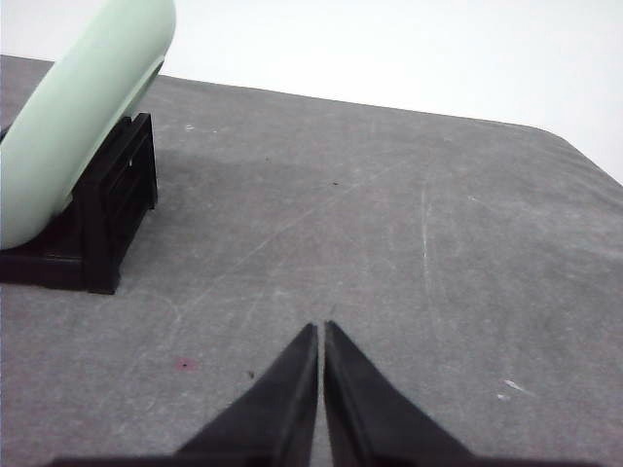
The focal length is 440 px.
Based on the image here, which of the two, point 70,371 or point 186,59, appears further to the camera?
point 186,59

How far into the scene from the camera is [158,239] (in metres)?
0.334

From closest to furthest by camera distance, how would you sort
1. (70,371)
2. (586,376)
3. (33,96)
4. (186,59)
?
(33,96)
(70,371)
(586,376)
(186,59)

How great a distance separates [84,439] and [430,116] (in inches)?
24.65

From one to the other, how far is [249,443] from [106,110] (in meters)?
0.195

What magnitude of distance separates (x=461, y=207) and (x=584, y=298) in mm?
140

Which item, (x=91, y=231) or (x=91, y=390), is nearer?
(x=91, y=390)

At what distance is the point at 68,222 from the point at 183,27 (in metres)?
0.458

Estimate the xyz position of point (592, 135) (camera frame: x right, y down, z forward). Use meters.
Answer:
(0.424, -0.151, 0.689)

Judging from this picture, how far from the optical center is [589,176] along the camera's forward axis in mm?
566

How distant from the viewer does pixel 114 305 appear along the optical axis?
0.273 meters

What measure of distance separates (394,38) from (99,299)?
1.758 feet

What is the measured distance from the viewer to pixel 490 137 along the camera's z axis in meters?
0.642

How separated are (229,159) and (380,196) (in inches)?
6.41

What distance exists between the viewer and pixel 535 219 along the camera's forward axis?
44.4 centimetres

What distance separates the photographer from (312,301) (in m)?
0.301

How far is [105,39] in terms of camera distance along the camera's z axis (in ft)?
0.663

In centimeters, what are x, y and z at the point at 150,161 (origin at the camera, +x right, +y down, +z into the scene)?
(-13.3, -5.5, 34.6)

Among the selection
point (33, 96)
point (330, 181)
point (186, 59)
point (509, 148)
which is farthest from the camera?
point (186, 59)

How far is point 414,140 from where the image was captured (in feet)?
1.932

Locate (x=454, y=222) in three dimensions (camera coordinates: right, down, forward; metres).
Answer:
(0.127, -0.009, 0.416)

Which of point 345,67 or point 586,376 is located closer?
point 586,376

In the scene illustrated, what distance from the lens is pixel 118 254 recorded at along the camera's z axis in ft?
0.952
